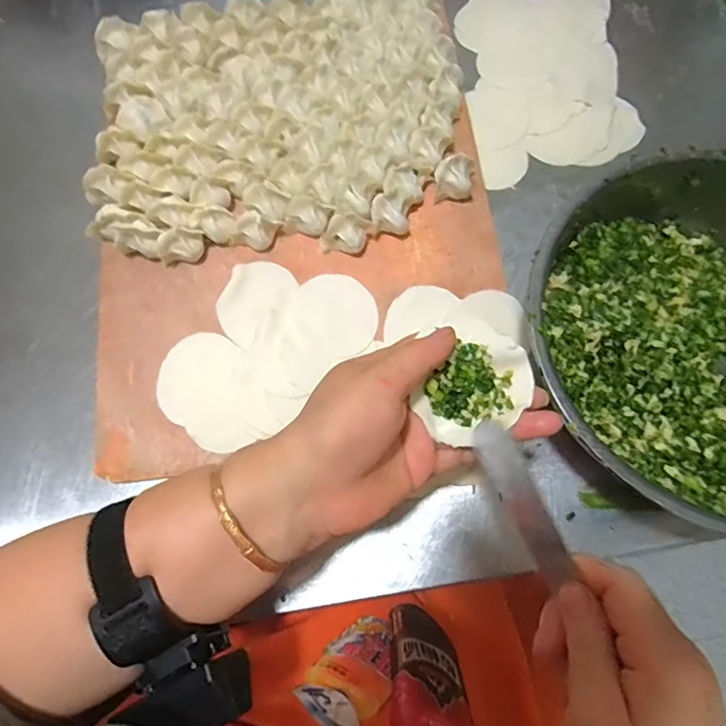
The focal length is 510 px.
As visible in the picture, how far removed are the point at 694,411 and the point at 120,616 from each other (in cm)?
40.2

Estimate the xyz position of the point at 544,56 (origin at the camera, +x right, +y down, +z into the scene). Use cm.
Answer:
(18.7, -31.6, 52.8)

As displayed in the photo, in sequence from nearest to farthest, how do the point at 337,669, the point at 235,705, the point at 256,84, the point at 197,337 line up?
the point at 235,705, the point at 337,669, the point at 197,337, the point at 256,84

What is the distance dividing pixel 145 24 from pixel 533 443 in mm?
544

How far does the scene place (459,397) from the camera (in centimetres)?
29.6

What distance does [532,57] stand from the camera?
20.89 inches

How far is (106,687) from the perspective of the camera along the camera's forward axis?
24.9 cm

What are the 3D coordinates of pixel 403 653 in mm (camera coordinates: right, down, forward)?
(31, 221, 389)

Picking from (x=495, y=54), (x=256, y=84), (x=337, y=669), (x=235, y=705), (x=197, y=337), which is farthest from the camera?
(x=495, y=54)

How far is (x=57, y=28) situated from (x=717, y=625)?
139.3 cm

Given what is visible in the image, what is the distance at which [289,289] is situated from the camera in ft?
1.449

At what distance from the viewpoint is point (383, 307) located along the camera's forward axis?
44.1cm

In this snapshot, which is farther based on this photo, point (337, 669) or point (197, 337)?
point (197, 337)

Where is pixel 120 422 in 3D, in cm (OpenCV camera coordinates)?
(-19.9, 4.9, 42.1)

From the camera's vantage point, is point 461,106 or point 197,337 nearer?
point 197,337

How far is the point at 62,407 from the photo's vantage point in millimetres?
433

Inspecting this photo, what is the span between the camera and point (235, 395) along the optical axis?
0.416 metres

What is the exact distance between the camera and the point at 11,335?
459 millimetres

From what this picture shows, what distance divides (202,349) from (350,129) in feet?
0.782

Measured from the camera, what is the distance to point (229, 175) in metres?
0.456

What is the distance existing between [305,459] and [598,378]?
0.822 feet

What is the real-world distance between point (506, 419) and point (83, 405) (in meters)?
0.347
